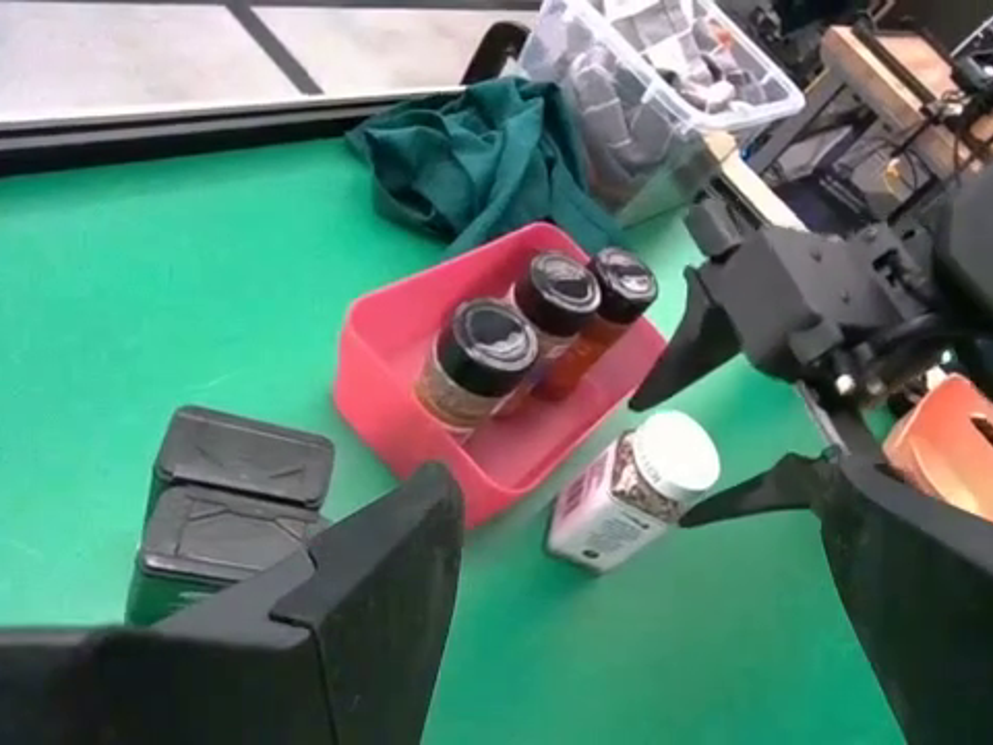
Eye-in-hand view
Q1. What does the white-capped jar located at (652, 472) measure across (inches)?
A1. I'd estimate 2in.

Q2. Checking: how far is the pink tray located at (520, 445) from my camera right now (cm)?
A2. The camera is 42cm from the pink tray located at (520, 445).

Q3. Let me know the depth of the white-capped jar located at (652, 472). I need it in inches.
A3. The white-capped jar located at (652, 472) sits about 12in away.

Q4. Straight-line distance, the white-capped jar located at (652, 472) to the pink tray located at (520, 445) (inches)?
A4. About 5in.

